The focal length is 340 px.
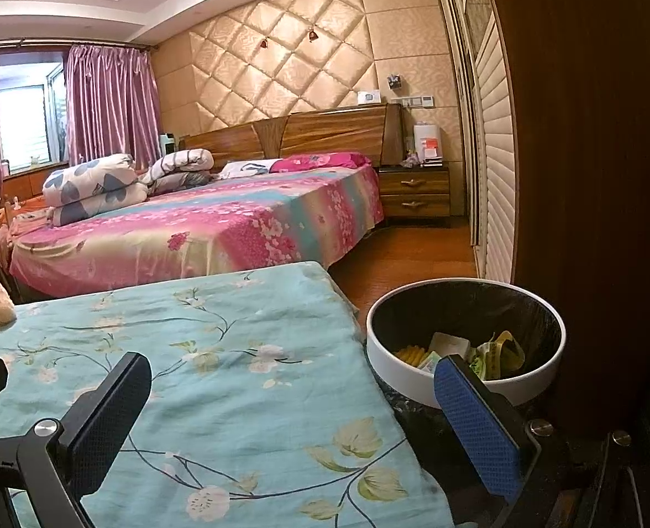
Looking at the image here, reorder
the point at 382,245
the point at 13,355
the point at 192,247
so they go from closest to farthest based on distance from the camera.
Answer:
the point at 13,355, the point at 192,247, the point at 382,245

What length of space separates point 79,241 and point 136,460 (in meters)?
1.26

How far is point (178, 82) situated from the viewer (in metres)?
2.99

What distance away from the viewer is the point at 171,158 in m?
2.18

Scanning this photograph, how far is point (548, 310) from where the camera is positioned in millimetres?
316

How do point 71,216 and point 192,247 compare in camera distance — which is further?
point 71,216

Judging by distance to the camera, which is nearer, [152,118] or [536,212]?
[536,212]

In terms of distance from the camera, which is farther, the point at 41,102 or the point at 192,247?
the point at 41,102

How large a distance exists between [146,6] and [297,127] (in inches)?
79.27

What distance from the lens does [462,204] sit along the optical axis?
2527mm

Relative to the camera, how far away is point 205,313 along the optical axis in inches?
17.77

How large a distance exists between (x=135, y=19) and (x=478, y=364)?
373.5cm

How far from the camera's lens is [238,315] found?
437mm

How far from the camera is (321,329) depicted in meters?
0.39

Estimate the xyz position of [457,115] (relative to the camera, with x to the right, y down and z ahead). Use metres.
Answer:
(1.038, -1.126, 2.336)

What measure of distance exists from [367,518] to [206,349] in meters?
0.26

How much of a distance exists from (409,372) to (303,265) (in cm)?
34.5

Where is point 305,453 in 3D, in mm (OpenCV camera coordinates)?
(-11, 136, 221)

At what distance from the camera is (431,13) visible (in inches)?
81.69

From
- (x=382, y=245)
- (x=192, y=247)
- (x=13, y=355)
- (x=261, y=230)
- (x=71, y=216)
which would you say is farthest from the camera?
(x=382, y=245)

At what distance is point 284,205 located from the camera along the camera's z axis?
119.5cm

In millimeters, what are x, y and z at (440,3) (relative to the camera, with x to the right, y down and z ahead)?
(965, -2013, 2008)

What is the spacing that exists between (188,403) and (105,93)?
3.43 metres
